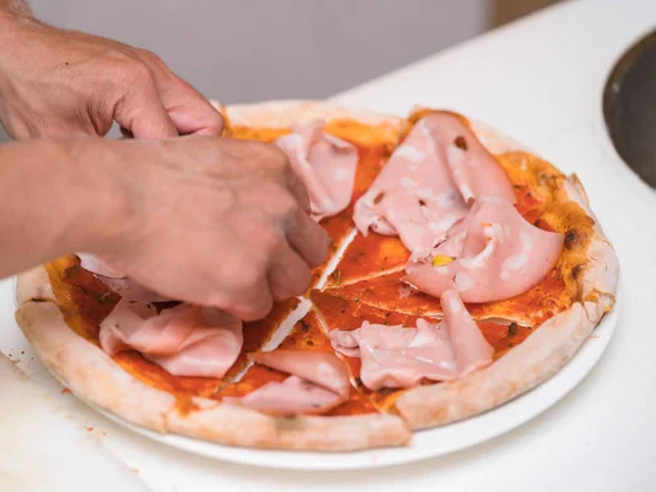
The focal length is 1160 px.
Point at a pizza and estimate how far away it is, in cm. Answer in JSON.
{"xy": [371, 313], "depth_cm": 63.0}
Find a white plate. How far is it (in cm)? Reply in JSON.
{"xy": [422, 438], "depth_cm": 53.8}
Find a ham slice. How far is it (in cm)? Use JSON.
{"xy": [430, 185], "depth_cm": 69.0}
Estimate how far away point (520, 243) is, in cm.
62.2
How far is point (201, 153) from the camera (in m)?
0.530
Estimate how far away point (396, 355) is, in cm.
57.7
